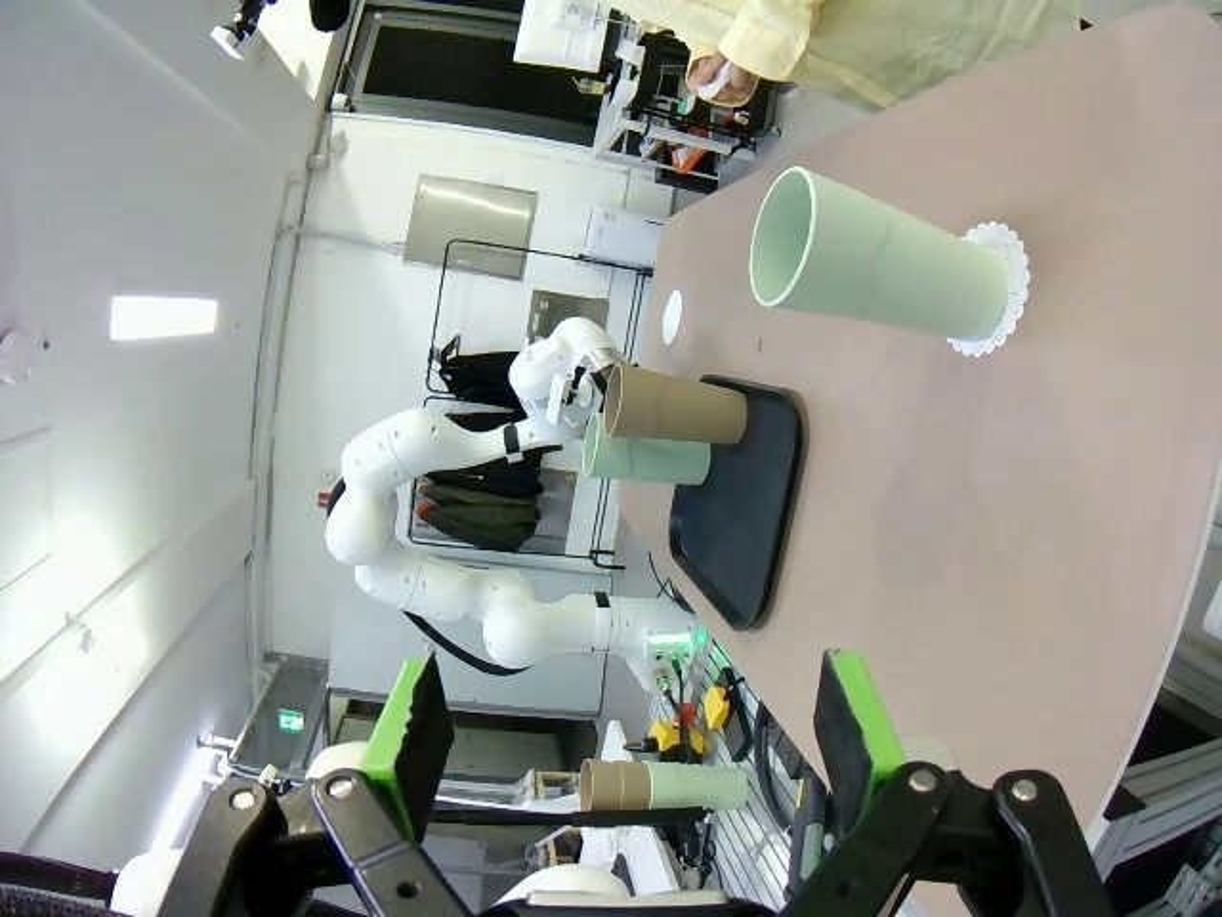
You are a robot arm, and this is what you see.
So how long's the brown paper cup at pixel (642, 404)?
16.3 cm
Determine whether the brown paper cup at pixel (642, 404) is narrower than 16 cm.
yes
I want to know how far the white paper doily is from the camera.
40.6 cm
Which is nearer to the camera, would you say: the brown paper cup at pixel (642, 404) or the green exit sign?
the brown paper cup
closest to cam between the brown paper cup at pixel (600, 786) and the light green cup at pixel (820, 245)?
the light green cup
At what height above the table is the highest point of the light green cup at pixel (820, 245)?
15.9 cm
